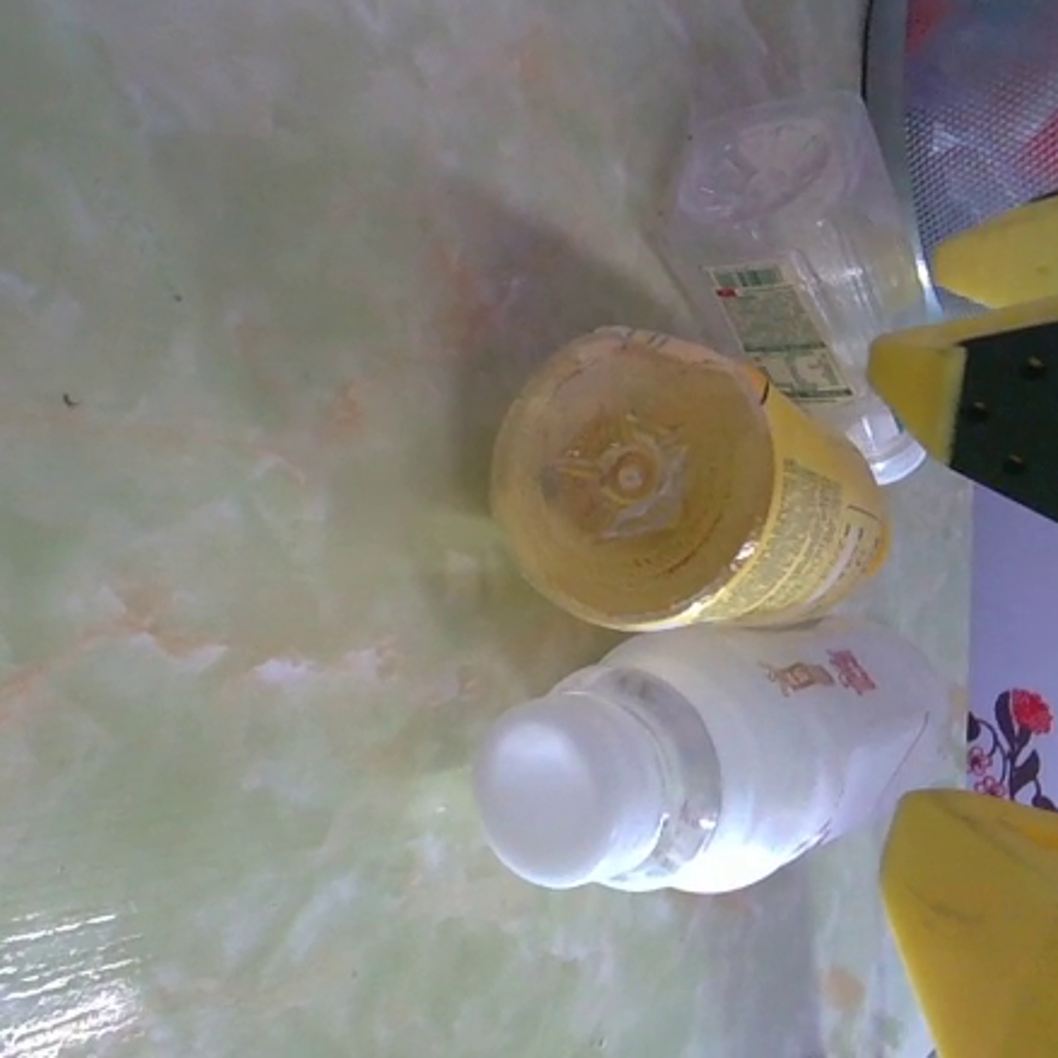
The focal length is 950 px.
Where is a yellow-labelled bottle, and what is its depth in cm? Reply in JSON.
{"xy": [663, 492], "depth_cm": 19.7}
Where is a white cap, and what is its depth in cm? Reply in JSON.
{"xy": [567, 767], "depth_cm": 20.0}
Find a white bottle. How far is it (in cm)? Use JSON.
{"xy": [707, 755], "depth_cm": 21.2}
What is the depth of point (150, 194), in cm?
17.4
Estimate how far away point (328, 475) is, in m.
0.21
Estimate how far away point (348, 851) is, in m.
0.21
